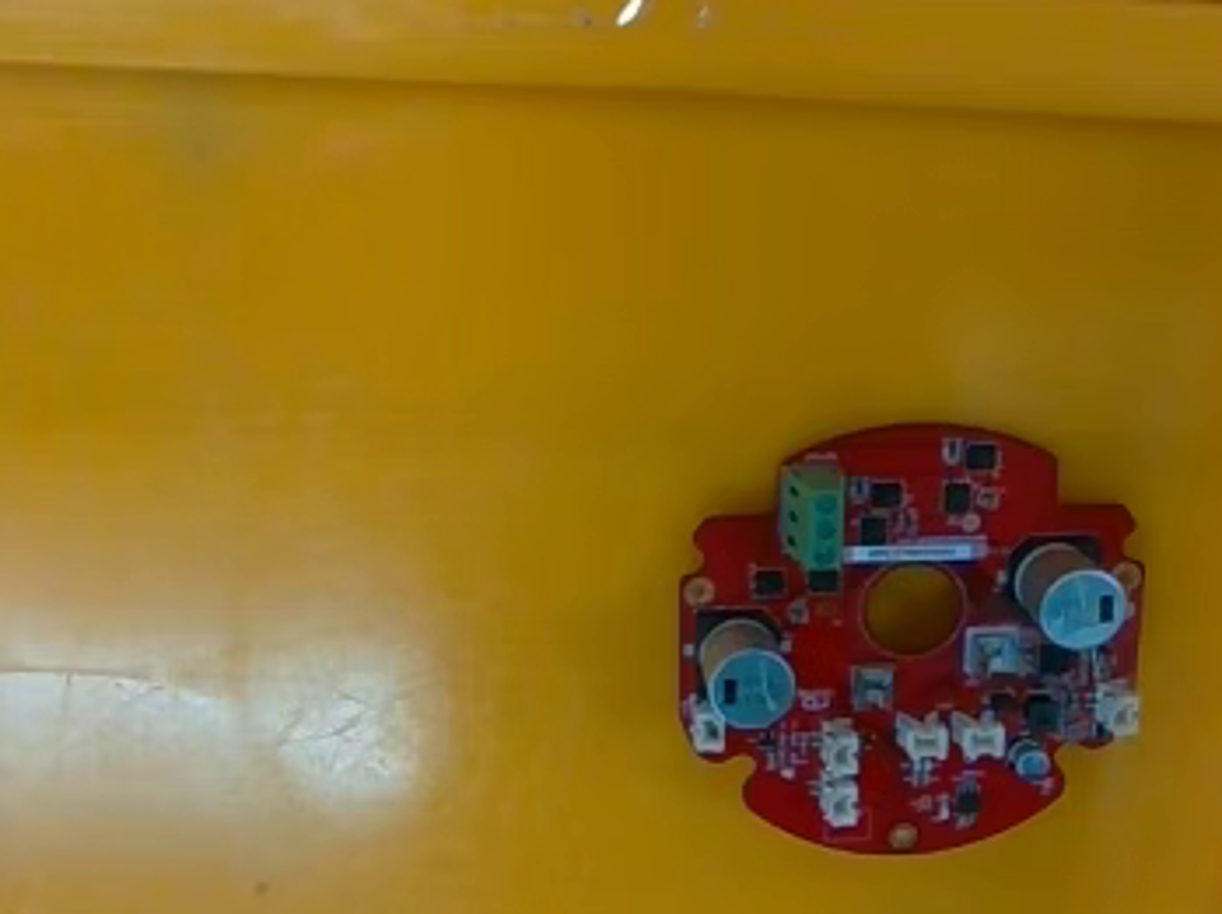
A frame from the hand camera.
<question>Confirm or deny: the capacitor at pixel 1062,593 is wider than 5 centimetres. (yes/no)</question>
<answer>No.</answer>
